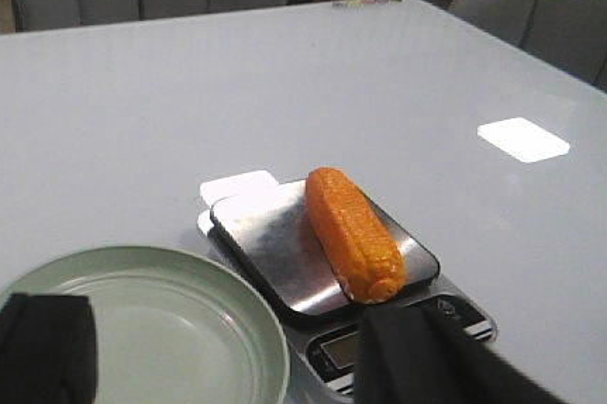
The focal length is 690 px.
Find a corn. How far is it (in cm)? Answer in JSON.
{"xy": [362, 252], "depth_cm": 45.2}
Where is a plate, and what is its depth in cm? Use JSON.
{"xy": [193, 358], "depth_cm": 45.2}
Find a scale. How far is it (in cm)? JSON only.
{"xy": [255, 224], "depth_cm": 52.6}
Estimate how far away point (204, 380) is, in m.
0.437
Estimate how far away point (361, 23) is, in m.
1.021
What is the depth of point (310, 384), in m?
0.443
